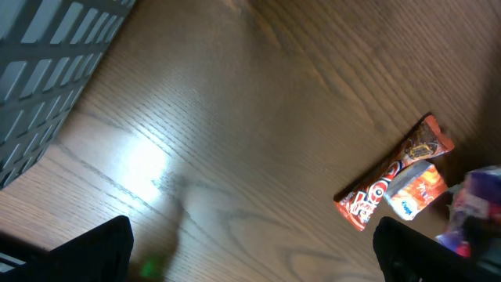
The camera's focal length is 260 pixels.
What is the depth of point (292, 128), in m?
0.323
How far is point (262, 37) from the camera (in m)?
0.286
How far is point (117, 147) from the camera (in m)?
0.301
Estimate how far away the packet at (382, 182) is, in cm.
34.0
